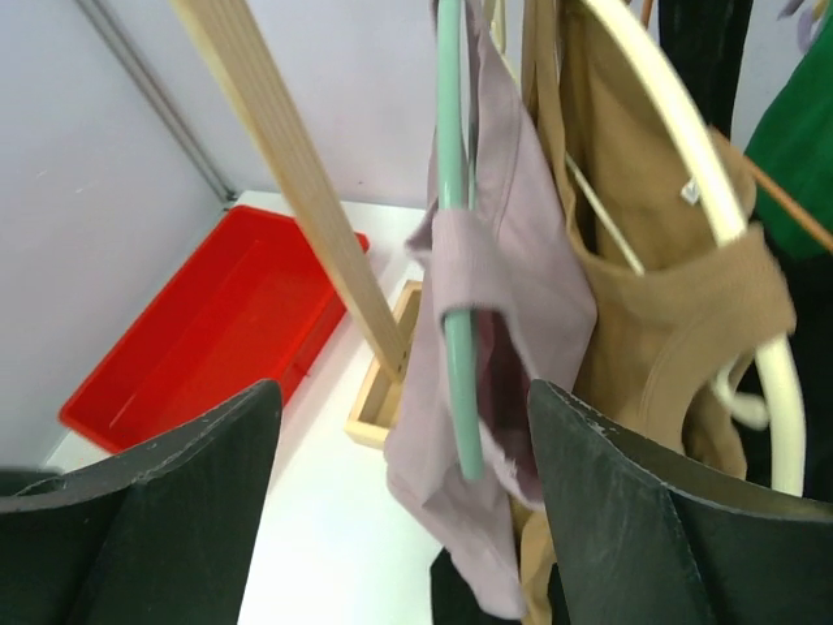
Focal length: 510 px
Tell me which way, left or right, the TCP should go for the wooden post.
Going by the photo, left.
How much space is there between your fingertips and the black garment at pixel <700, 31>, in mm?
Distance is 288 millimeters.
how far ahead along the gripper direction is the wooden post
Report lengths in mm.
267 millimeters forward.
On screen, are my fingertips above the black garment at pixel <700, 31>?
No.
